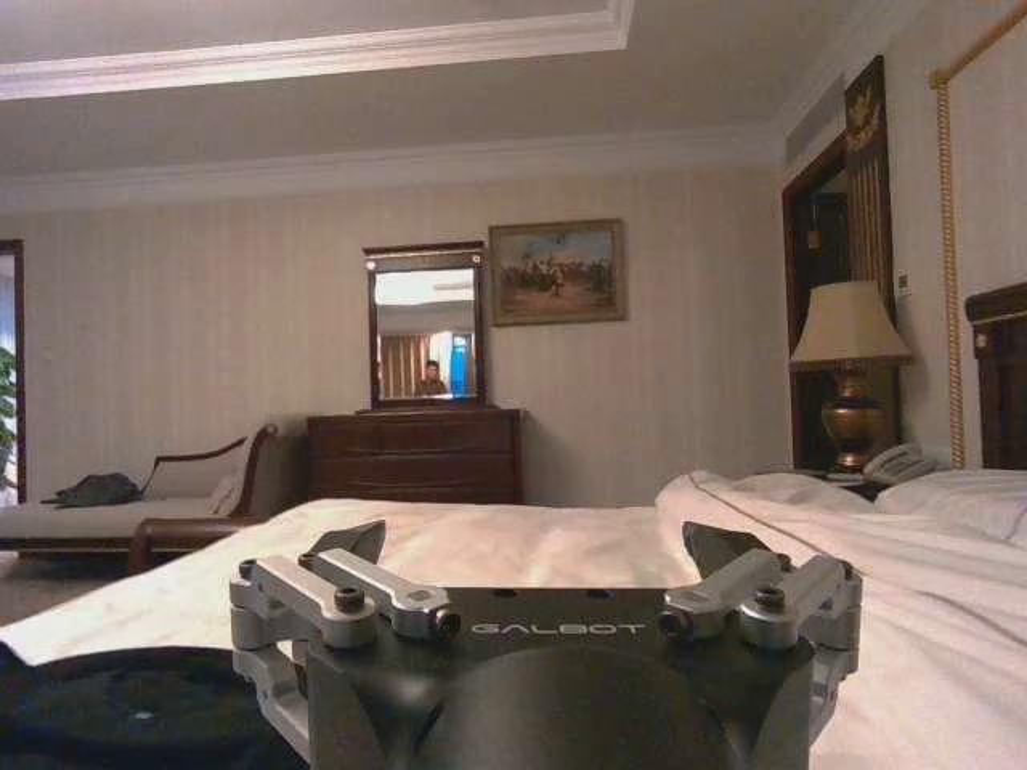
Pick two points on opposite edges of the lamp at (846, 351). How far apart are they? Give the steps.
Physical size: about 55.5 cm
Edge pixels: (816, 287), (882, 428)
Size in the image = sqrt((882 - 816)^2 + (428 - 287)^2) = 156 px
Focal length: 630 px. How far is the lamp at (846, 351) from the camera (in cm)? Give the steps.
Distance = focal length * physical size / size in the image = 630 * 55.5 / 156 = 224.1 cm
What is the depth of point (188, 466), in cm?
364.3
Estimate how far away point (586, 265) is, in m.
3.550
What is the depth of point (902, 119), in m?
2.259
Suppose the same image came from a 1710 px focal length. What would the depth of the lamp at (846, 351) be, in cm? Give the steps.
Distance = focal length * physical size / size in the image = 1710 * 55.5 / 156 = 608.4 cm
